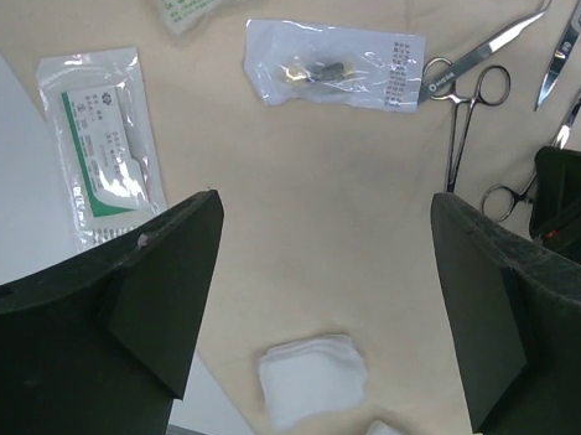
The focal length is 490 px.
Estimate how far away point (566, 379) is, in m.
0.06
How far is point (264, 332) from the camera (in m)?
0.34
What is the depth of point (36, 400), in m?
0.06
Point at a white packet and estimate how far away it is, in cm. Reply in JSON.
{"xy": [91, 91], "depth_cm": 29.3}
